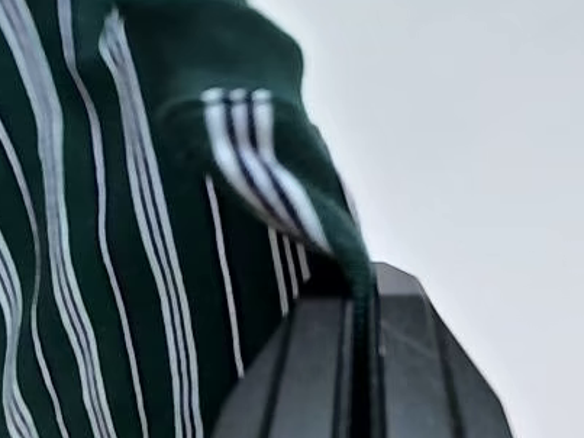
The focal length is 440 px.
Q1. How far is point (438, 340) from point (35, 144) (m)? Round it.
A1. 0.12 metres

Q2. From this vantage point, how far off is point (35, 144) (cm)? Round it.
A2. 13 centimetres

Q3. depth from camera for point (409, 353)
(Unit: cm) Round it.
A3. 6 centimetres

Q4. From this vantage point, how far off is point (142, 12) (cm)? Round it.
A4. 10 centimetres

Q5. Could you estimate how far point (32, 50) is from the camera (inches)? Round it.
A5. 5 inches

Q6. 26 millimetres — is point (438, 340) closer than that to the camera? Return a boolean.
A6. false

